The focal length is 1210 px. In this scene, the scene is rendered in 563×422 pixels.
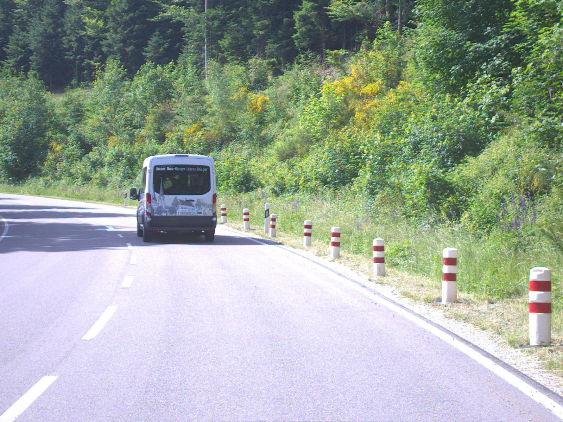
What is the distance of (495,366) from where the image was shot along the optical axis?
10494mm

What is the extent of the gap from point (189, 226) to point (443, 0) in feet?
48.3

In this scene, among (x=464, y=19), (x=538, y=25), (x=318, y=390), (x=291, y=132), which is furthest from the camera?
(x=291, y=132)

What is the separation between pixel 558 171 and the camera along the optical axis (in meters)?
23.5

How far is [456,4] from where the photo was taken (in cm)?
4076

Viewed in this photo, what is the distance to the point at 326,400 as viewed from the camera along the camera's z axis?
884 centimetres

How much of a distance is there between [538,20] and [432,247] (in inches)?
507

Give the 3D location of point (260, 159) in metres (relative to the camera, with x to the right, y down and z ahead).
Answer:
(-1.28, -3.21, 75.20)

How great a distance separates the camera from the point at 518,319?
1350 centimetres

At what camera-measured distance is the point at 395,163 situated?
39138mm

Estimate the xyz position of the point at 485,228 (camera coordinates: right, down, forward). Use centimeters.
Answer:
(459, 38, 2715)

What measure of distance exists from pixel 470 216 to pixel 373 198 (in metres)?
7.86

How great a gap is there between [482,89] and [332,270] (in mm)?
15814

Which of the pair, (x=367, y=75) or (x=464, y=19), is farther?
(x=367, y=75)

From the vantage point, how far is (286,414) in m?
8.29

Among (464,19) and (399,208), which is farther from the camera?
(464,19)

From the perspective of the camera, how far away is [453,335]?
12.7m

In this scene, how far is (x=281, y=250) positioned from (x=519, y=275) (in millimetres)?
9943

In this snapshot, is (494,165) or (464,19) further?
(464,19)

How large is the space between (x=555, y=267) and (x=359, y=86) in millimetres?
53184

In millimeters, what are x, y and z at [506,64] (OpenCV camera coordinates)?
(7116, -4598, 38088)

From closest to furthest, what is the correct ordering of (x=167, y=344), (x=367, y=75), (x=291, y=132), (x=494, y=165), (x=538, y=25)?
(x=167, y=344) → (x=494, y=165) → (x=538, y=25) → (x=367, y=75) → (x=291, y=132)

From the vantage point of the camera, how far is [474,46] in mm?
39710
